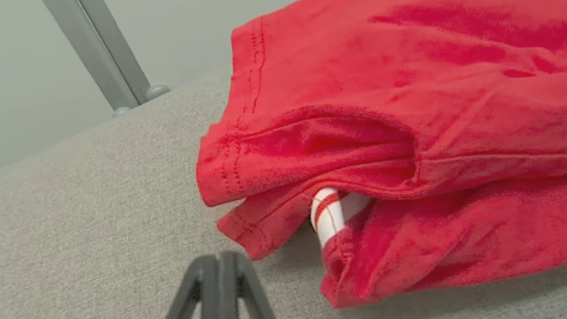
I want to know how far the point at 355,228 is from the camera. [m] Tell me briefly. -> The point at 355,228 is at a depth of 0.181 m.
Compare the point at 273,129 with the point at 47,61: which one is closer to the camera? Answer in a sentence. -> Of the two, the point at 273,129 and the point at 47,61, the one nearest the camera is the point at 273,129.
Is the distance from the camera to the point at 330,44 greater than the distance to the point at 442,237? True or false? -> True.
Pick the farther one: the point at 423,91 or the point at 117,157. Answer in a sentence. -> Comparing the point at 423,91 with the point at 117,157, the object at greater depth is the point at 117,157.
What distance is there between the point at 423,91 and the point at 355,228, in m? Answer in a sentence. -> The segment joining the point at 423,91 and the point at 355,228 has a length of 0.052 m.
